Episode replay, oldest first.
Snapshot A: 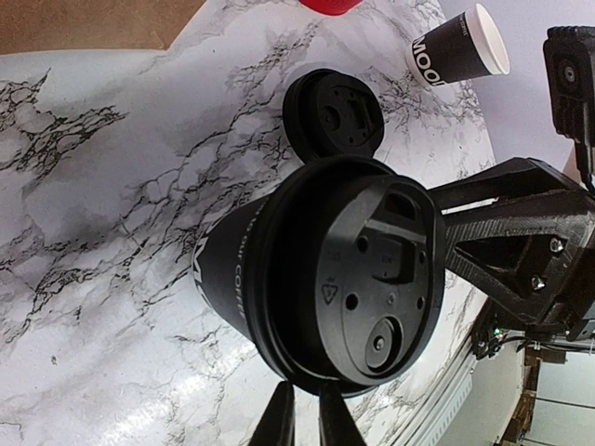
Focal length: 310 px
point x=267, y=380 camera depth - 205 millimeters
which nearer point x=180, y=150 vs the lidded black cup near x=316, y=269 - the lidded black cup near x=316, y=269
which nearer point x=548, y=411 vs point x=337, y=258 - point x=337, y=258
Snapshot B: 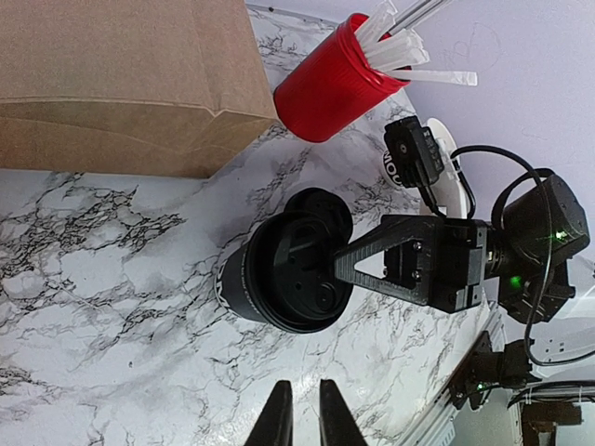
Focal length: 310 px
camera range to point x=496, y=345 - 619 millimeters
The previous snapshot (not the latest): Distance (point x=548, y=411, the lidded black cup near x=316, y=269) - 3942 millimeters
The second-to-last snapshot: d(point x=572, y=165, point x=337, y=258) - 153 millimeters
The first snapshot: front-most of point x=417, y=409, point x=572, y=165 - point x=572, y=165
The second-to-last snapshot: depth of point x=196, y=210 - 181 millimeters
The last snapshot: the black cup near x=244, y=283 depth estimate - 200 millimeters
